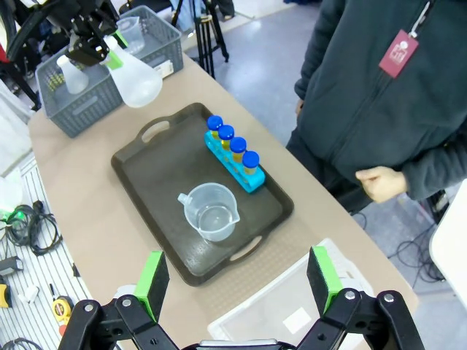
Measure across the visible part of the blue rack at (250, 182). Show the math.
Real span ≈ 17.5 cm
Edge pixels: (206, 132), (260, 186)
Apparent span = √((260 - 206)² + (186 - 132)²) = 76 px
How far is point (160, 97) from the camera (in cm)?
73.6
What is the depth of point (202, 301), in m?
0.515
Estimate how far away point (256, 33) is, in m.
2.213
